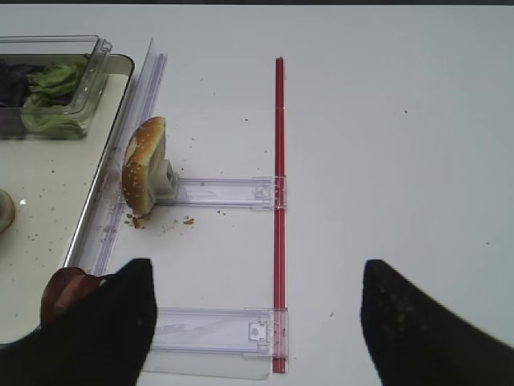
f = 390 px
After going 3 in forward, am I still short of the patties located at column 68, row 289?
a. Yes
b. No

a

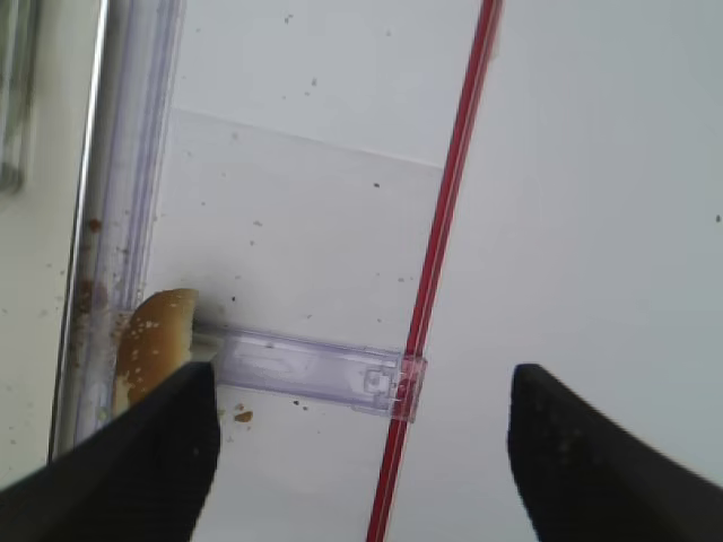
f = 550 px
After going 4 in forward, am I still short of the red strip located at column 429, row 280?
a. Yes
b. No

a

